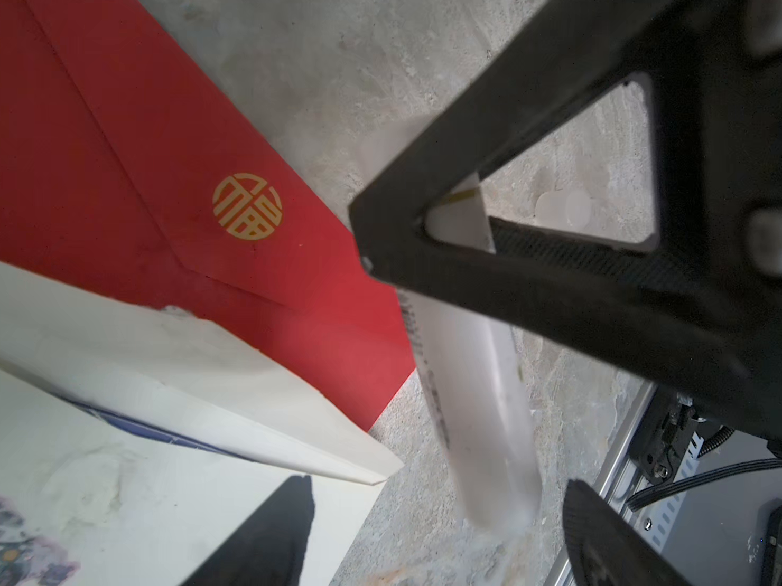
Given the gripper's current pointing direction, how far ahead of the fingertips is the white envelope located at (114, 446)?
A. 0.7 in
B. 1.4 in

B. 1.4 in

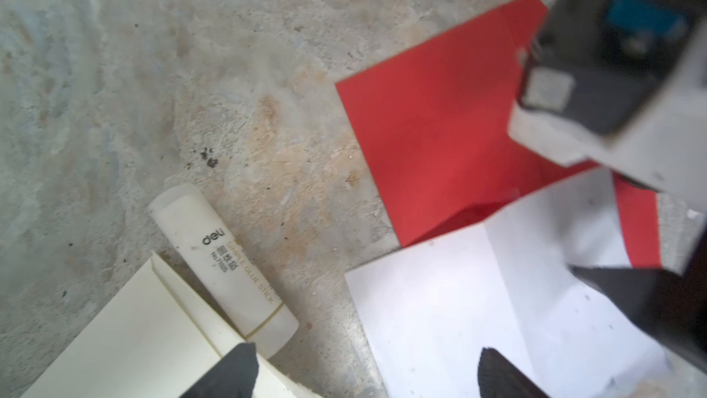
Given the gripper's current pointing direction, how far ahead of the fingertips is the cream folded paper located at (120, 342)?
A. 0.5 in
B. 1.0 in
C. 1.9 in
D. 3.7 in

C. 1.9 in

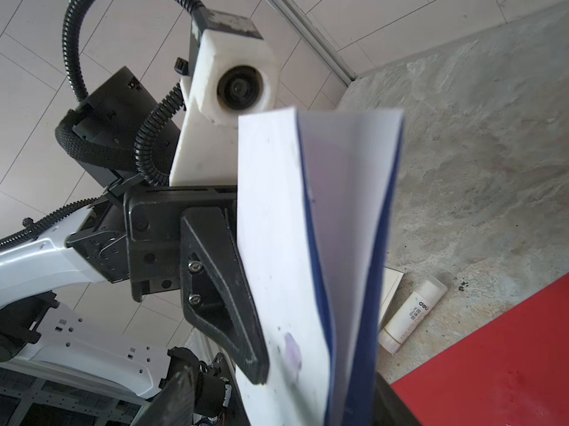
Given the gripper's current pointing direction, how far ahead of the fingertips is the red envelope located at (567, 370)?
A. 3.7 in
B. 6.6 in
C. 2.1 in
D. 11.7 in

A. 3.7 in

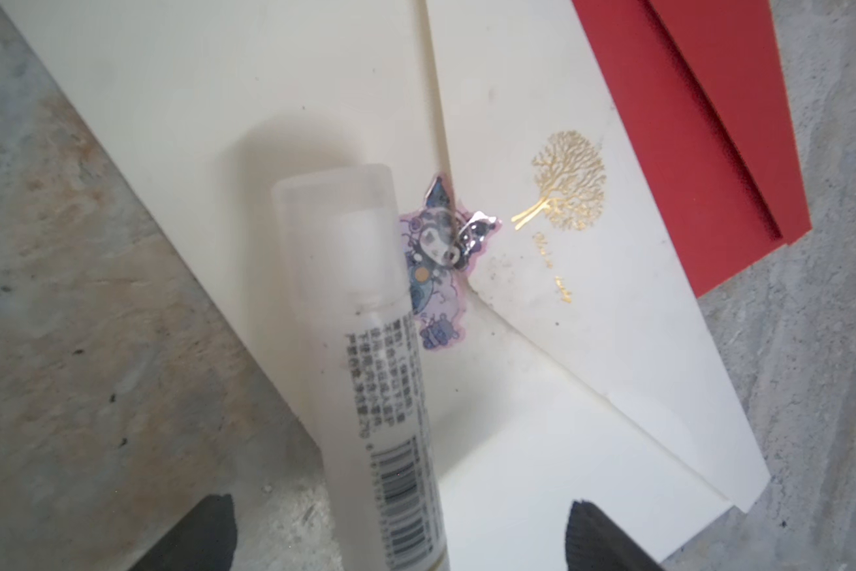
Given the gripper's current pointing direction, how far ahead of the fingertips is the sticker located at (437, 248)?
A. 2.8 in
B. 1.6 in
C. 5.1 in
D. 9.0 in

B. 1.6 in

